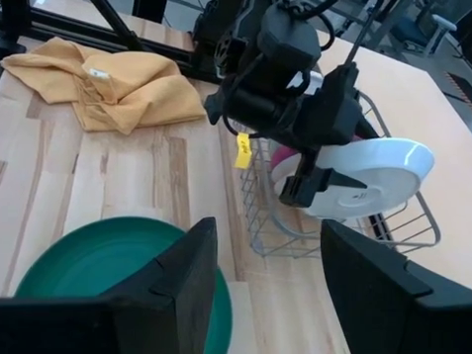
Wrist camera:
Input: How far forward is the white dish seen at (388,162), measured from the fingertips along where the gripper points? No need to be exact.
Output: 28cm
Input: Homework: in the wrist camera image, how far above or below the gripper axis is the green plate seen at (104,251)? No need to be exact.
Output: Down 19cm
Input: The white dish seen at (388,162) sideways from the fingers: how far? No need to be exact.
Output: Right 17cm
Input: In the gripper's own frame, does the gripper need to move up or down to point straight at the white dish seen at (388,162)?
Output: Down
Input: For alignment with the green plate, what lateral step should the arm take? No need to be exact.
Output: Left 20cm
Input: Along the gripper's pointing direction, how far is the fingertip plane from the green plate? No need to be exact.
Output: 27cm
